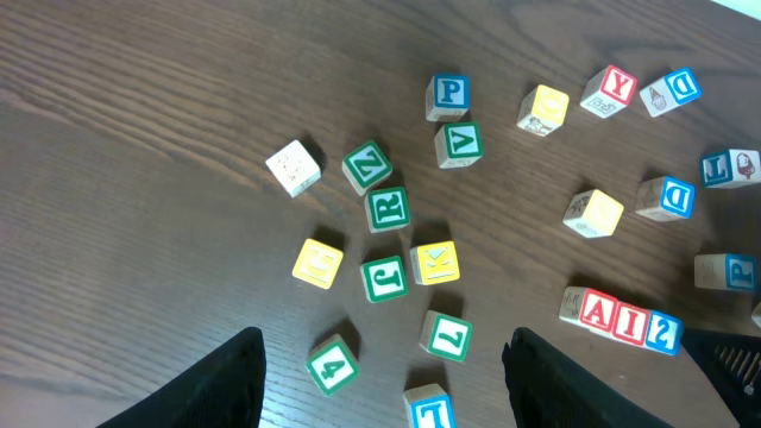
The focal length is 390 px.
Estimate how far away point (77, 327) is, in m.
0.288
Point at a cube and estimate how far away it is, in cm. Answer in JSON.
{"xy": [545, 102], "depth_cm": 32.9}
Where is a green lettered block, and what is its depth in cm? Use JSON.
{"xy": [384, 278], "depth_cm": 29.2}
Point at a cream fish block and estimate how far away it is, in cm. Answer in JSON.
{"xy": [596, 209], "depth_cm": 32.1}
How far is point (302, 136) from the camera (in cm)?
33.1
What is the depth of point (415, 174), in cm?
33.8
